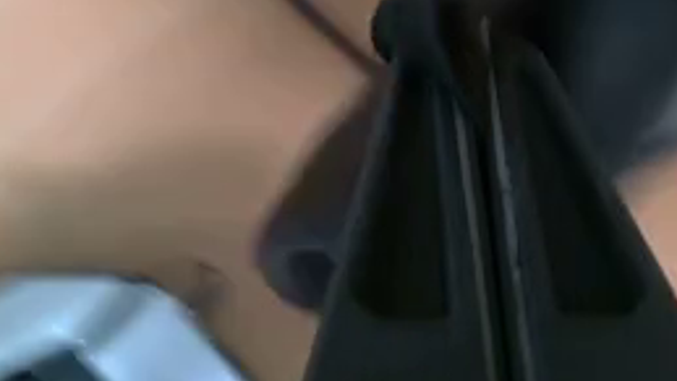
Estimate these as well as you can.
[request] How much distance separates the camera from the spot at (19,40)? (Unit: metres) Return JSON.
[reply] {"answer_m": 1.30}
[request] What distance is the spot at (145,173) from the camera at? (Unit: metres) Return JSON.
[reply] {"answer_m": 1.28}
[request] Need depth of the spot at (283,110) from the camera. (Unit: metres) Return JSON.
[reply] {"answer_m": 1.31}
[request] Which of the spot at (152,126) and the spot at (113,288) is at the greater distance from the camera? Return JSON.
[reply] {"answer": "spot at (152,126)"}
